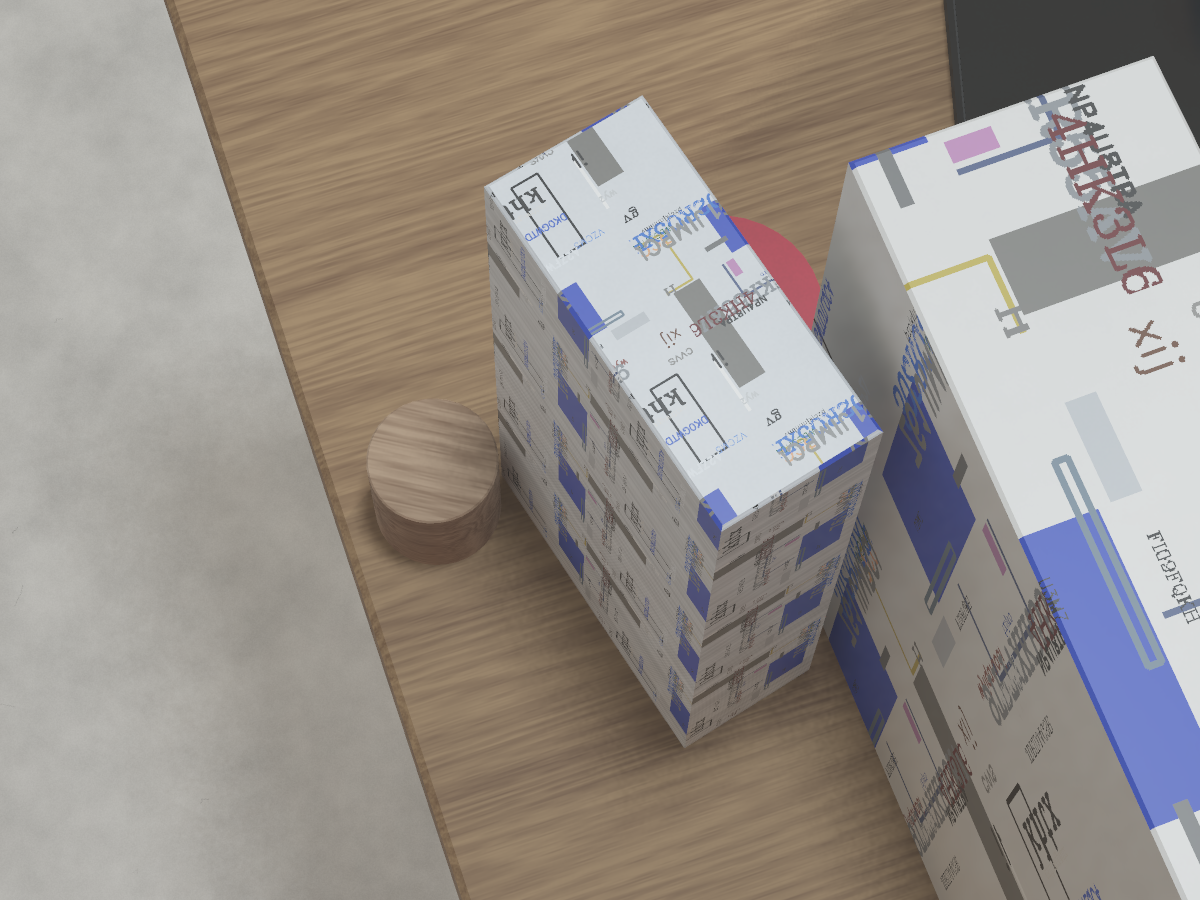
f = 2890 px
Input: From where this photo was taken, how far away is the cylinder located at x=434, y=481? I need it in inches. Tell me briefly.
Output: 27.7 inches or so.
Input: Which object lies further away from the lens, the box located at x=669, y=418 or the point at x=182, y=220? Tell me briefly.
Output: The more distant is the point at x=182, y=220.
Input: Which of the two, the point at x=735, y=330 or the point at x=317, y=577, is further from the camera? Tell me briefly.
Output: Looks like the point at x=317, y=577.
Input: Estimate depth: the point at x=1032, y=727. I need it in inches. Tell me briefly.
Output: Estimated at 21.9 inches.
